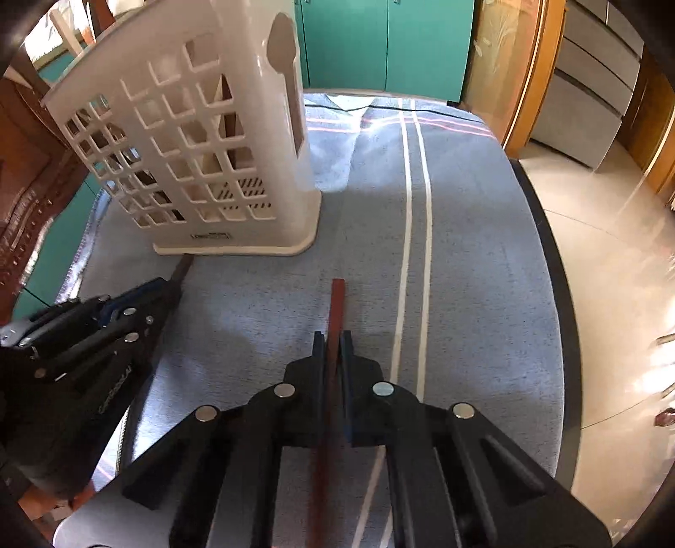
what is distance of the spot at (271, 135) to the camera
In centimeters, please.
9.4 cm
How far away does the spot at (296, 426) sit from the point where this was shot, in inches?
2.6 in
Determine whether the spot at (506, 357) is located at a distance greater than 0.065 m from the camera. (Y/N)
Y
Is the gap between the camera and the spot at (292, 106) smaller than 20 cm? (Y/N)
Y
